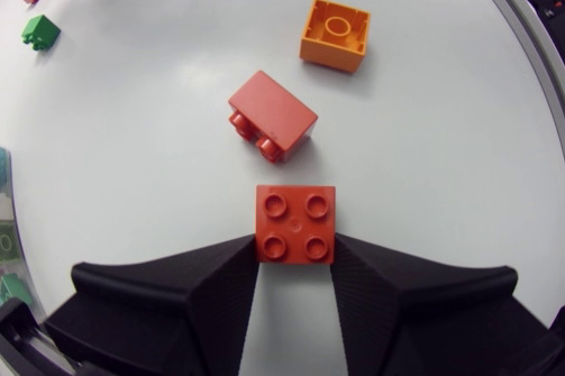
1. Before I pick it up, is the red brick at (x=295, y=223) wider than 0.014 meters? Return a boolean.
True
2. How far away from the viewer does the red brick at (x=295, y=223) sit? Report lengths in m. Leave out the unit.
0.100
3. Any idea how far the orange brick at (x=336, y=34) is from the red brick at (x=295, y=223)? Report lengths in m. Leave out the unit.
0.093
